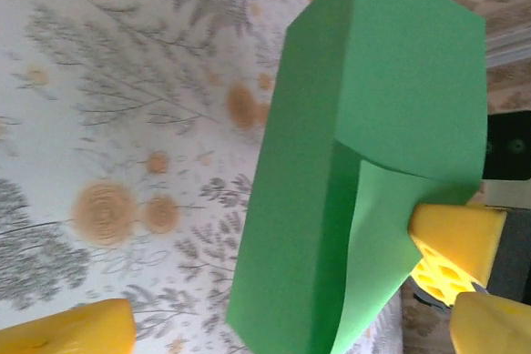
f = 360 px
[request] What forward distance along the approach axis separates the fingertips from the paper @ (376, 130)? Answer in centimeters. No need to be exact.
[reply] 8 cm
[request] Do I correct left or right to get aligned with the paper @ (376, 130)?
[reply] Right
